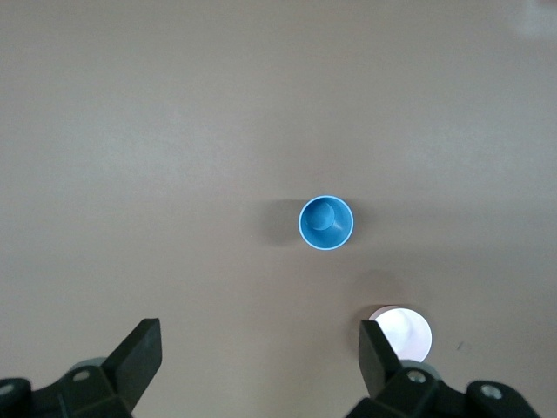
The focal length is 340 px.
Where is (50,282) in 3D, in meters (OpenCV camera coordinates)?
(-0.431, 0.131, 0.626)

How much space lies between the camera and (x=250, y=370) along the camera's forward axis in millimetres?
648

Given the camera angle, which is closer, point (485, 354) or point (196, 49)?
point (196, 49)

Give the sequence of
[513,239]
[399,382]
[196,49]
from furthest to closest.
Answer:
[513,239] > [196,49] > [399,382]

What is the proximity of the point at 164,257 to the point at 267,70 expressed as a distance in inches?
15.20

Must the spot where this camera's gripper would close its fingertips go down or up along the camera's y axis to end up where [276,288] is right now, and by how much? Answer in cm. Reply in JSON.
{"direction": "down", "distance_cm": 8.0}

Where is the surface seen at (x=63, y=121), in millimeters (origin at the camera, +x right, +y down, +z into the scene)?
(-389, -163, 599)

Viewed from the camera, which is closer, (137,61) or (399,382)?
(399,382)

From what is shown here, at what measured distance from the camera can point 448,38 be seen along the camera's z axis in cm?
59.5

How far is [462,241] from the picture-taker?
2.065 feet

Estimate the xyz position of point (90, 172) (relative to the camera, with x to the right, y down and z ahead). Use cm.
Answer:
(-34.7, -7.2, 60.8)

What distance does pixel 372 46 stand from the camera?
0.59 m

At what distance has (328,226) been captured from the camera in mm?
620

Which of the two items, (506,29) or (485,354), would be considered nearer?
(506,29)

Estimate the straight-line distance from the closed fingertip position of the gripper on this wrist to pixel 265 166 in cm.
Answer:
47.1

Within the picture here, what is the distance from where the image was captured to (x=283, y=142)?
60.8 cm

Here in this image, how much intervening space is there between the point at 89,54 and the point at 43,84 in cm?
9.8

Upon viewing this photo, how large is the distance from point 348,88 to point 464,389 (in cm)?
62.1

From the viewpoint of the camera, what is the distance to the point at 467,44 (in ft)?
1.96

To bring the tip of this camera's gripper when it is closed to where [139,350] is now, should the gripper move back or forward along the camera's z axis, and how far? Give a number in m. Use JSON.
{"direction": "back", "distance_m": 0.034}

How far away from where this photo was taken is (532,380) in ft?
2.16

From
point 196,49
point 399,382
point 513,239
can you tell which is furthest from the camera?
point 513,239

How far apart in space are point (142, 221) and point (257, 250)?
217mm

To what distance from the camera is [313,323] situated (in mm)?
641

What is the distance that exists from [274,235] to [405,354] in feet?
1.10

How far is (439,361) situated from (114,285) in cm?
63.9

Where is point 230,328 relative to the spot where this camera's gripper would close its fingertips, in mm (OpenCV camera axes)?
(-87, 158, 475)
